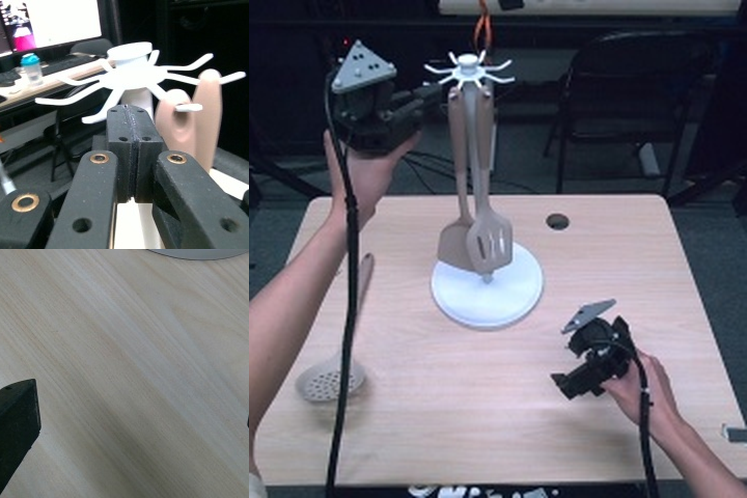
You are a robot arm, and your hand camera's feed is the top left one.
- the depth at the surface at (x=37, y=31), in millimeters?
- 1420 mm
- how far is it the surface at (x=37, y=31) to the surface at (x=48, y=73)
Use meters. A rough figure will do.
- 0.32 m
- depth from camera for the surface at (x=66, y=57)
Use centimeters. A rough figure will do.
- 163 cm
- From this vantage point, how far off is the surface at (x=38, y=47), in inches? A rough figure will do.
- 57 in
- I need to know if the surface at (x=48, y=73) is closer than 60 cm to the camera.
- no
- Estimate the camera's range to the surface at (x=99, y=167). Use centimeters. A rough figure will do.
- 7 cm
